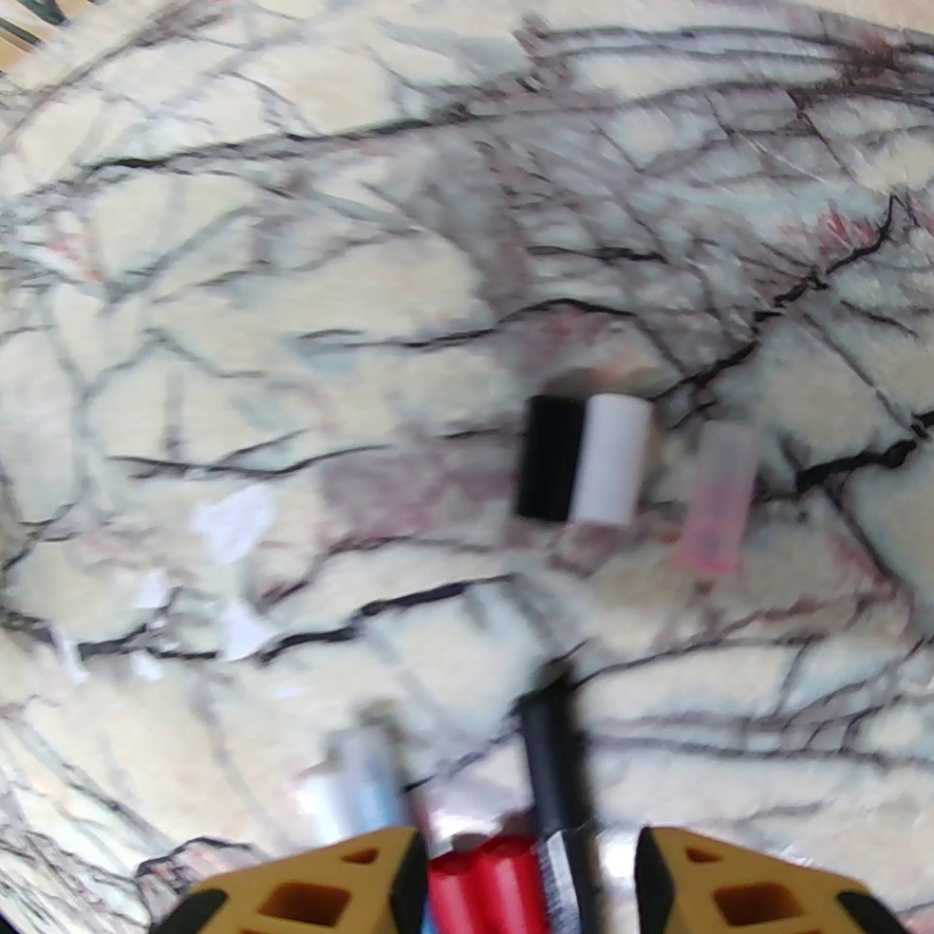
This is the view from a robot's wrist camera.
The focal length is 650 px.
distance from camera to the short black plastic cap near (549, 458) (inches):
6
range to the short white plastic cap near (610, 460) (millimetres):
153
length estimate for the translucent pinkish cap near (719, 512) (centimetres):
4
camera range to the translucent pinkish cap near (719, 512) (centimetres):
16
